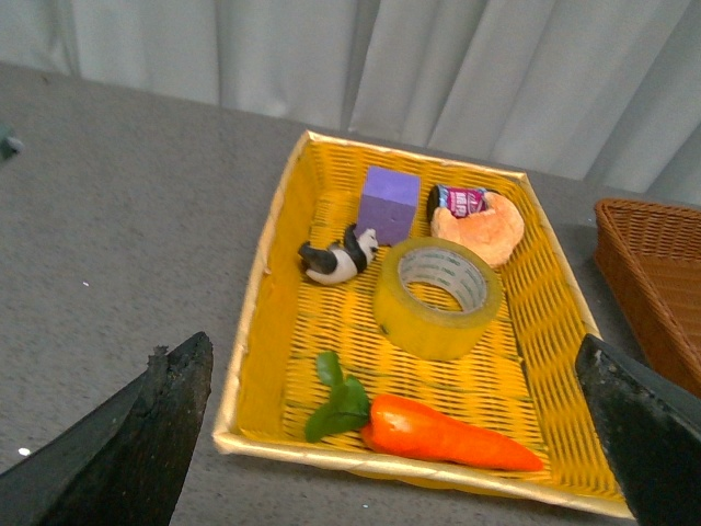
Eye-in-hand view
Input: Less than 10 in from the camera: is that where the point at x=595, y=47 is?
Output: No
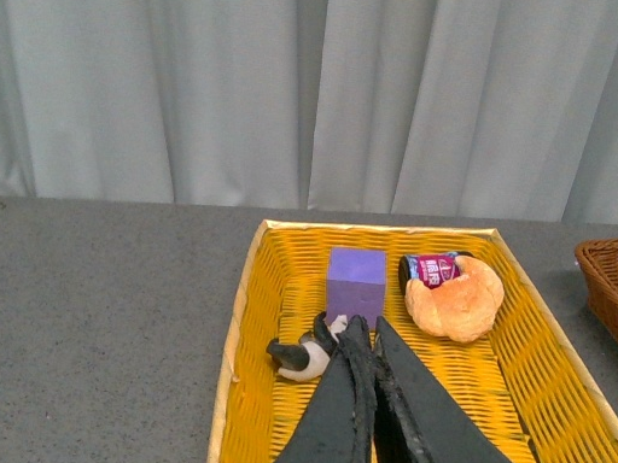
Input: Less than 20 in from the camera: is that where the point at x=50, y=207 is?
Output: No
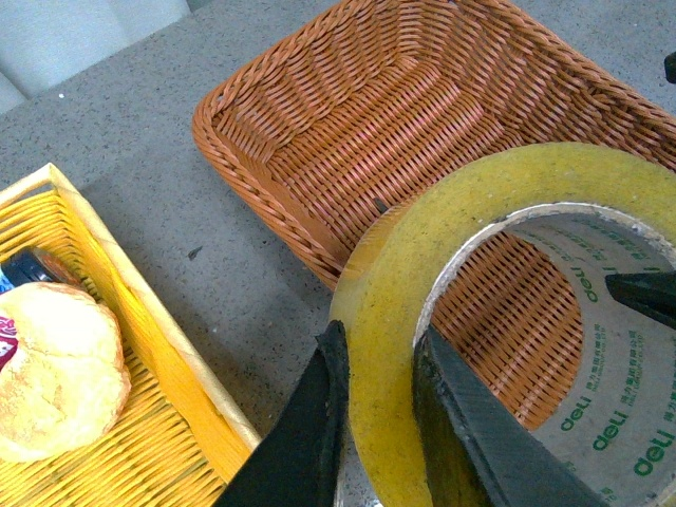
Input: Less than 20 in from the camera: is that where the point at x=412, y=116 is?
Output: Yes
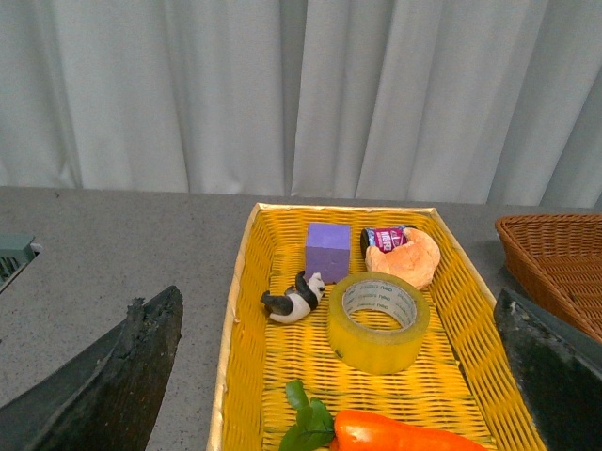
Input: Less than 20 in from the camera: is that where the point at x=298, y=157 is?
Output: No
